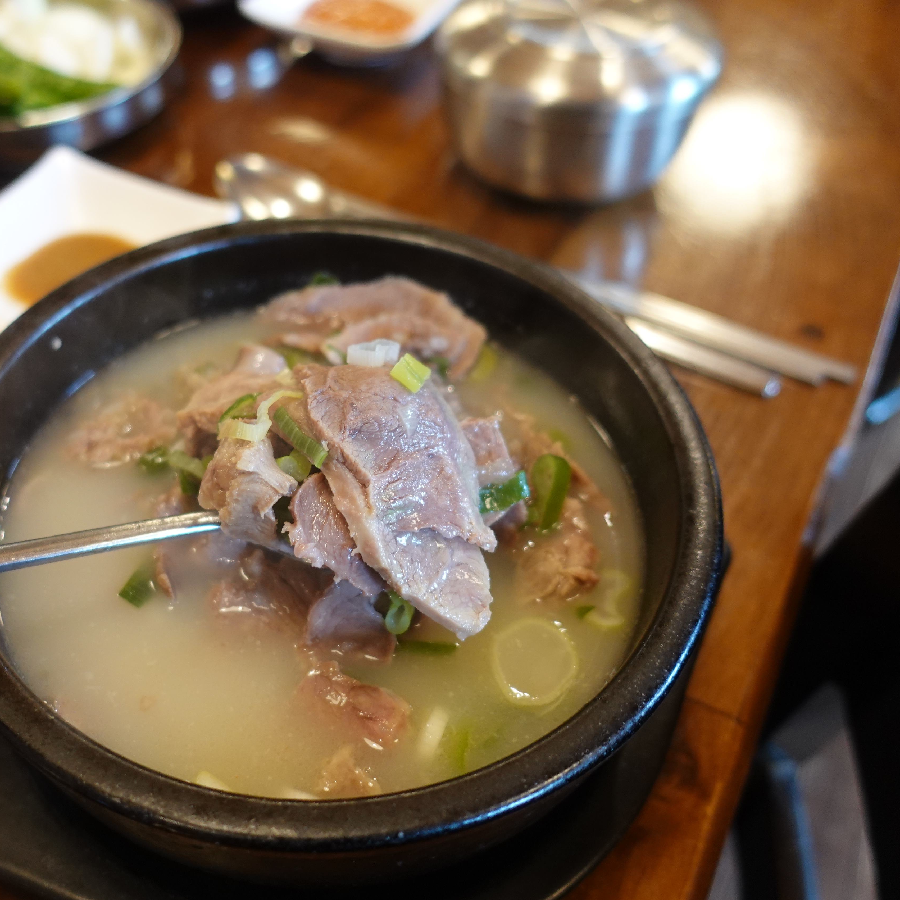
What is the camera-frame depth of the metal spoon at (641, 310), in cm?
34.3
